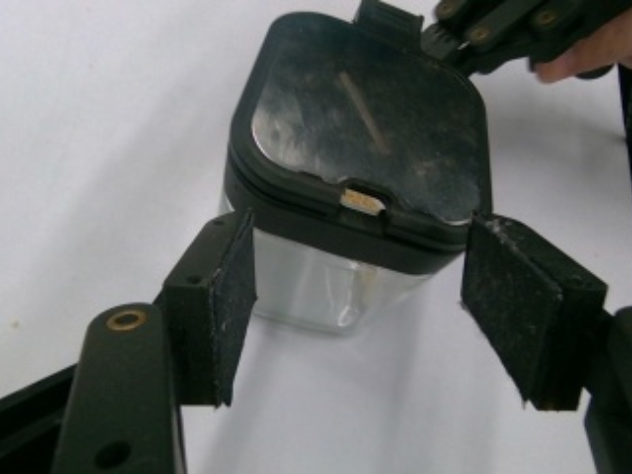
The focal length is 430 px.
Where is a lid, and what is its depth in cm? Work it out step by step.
Location: (360, 123)
Edges: (246, 93), (488, 171)
Apparent size = sqrt((488 - 246)^2 + (171 - 93)^2) = 254 px
Actual size: about 7.3 cm
Distance from the camera = focal length * actual size / apparent size = 430 * 7.3 / 254 = 12.4 cm
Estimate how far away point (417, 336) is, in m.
0.19
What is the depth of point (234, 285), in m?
0.08
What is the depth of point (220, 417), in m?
0.15
